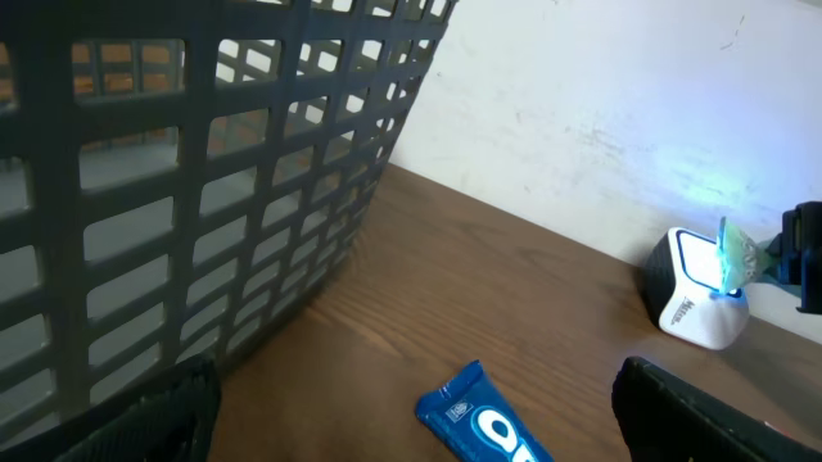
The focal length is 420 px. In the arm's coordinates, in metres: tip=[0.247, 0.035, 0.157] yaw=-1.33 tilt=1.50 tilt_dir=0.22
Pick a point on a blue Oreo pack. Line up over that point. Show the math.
Blue Oreo pack: at (466, 412)
Spot straight below the gripper: below the picture
Offset right in the picture ≈ 0.086 m
Offset up in the picture ≈ 0.111 m
Picture right, in the arm's axes = (cos(yaw), sin(yaw)) = (cos(-1.33), sin(-1.33)) = (0.238, -0.971)
Picture up, in the arm's axes = (-sin(yaw), cos(yaw)) = (0.971, 0.238)
Move = offset right × picture right + offset up × picture up = 0.086 × (0.238, -0.971) + 0.111 × (0.971, 0.238) = (0.128, -0.057) m
New position = tip + move = (0.247, 0.035) + (0.128, -0.057) = (0.375, -0.022) m
Length of the move = √(0.128² + (-0.057)²) = 0.140 m
Lined up before moving (within 0.02 m)? 0.140 ≥ 0.02, so no
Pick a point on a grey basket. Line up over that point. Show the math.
Grey basket: at (203, 116)
Spot straight below the gripper: below the picture
Offset right in the picture ≈ -0.071 m
Offset up in the picture ≈ 0.052 m
Picture right, in the arm's axes = (cos(yaw), sin(yaw)) = (cos(-1.33), sin(-1.33)) = (0.238, -0.971)
Picture up, in the arm's axes = (-sin(yaw), cos(yaw)) = (0.971, 0.238)
Move = offset right × picture right + offset up × picture up = -0.071 × (0.238, -0.971) + 0.052 × (0.971, 0.238) = (0.034, 0.081) m
New position = tip + move = (0.247, 0.035) + (0.034, 0.081) = (0.281, 0.116) m
Length of the move = √(0.034² + 0.081²) = 0.088 m
Lined up before moving (within 0.02 m)? 0.088 ≥ 0.02, so no
